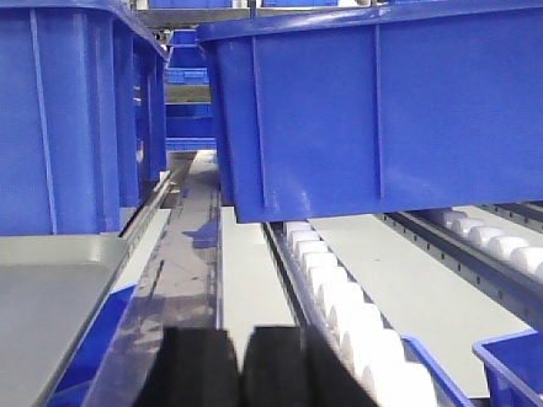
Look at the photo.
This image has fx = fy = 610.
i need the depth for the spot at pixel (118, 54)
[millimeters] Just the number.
445
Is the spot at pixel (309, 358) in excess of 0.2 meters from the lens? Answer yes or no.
No
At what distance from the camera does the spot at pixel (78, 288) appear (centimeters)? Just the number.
32.5
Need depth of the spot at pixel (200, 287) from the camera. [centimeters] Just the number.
34.1
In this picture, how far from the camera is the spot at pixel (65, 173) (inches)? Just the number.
15.3
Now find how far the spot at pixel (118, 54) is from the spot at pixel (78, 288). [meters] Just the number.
0.198
